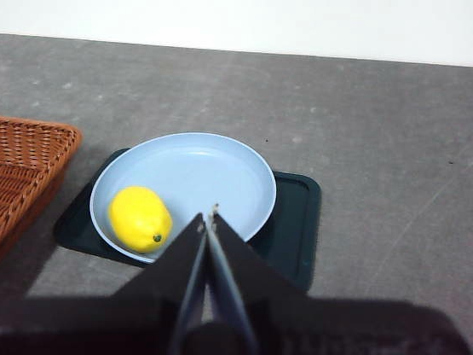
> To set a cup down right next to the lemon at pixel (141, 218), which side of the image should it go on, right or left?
left
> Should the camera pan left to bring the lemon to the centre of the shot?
yes
